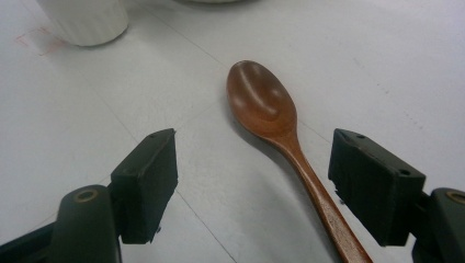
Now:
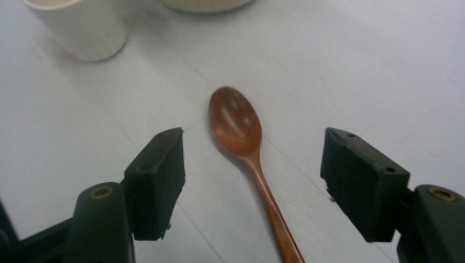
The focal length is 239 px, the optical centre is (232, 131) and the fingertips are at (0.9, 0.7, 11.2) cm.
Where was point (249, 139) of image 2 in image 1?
[280, 120]
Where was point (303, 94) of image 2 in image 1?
[336, 75]
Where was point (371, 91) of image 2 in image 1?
[416, 71]
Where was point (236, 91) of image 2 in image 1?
[260, 66]
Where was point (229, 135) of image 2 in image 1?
[255, 115]
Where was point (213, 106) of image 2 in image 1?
[232, 83]
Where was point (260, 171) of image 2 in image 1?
[301, 156]
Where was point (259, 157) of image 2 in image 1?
[297, 138]
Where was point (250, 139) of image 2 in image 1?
[282, 120]
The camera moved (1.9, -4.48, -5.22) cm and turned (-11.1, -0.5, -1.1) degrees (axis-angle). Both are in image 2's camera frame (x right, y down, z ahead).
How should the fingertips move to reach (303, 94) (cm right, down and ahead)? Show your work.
Same point in image 1: (336, 75)
Lens distortion: small
With the camera's turn undone = (336, 75) rotated by (11.1, 0.5, 1.1) degrees = (347, 25)
Parallax in y = 25 - 94 = -69 px
Pixels from centre = 25 - 131 = -106 px
Depth = (focal length * move down - pixels from centre * move ahead) / parallax = (239 * (-4.48) - (-106) * (-5.22)) / (-69) = (-1070.72 - 553.32) / (-69) = -1624.04 / (-69) = 23.5 cm
Right of the camera = (x - centre x) * depth / focal length = (303 - 232) * 23.5 / 239 = 7.0 cm
Down from the camera = (y - centre y) * depth / focal length = (94 - 131) * 23.5 / 239 = -3.6 cm
Offset = (right, down, depth) - fingertips = (7.0, -3.6, 23.5) - (0.9, 0.7, 11.2) = (6.1, -4.3, 12.3) cm
Between the fingers? no
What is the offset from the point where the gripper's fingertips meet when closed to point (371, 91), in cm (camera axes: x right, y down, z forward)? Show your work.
Same point in image 1: (416, 71)
Lens distortion: small
With the camera's turn undone = (416, 71) rotated by (11.1, 0.5, 1.1) degrees = (434, 22)
Parallax in y = 22 - 91 = -69 px
Pixels from centre = 22 - 131 = -109 px
Depth = (focal length * move down - pixels from centre * move ahead) / parallax = (239 * (-4.48) - (-109) * (-5.22)) / (-69) = (-1070.72 - 568.98) / (-69) = -1639.7 / (-69) = 23.8 cm
Right of the camera ≈ 14.0 cm
Down from the camera ≈ -4.0 cm
Offset = (right, down, depth) - fingertips = (14.0, -4.0, 23.8) - (0.9, 0.7, 11.2) = (13.1, -4.7, 12.6) cm
Between the fingers? no
